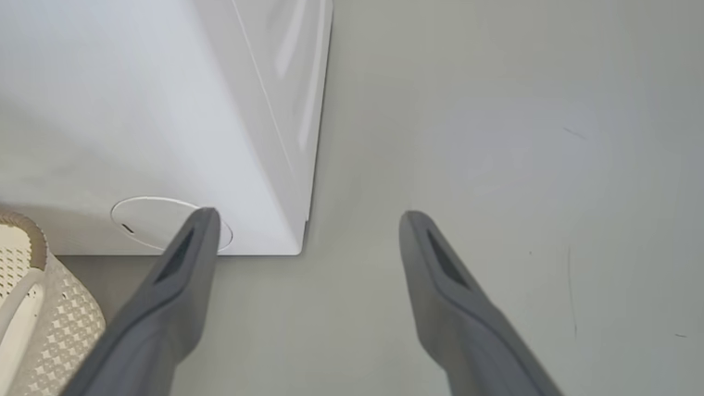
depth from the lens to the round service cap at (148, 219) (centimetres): 38.2
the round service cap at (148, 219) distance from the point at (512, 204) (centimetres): 33.3
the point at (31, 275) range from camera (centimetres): 30.5
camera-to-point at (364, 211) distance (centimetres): 46.8
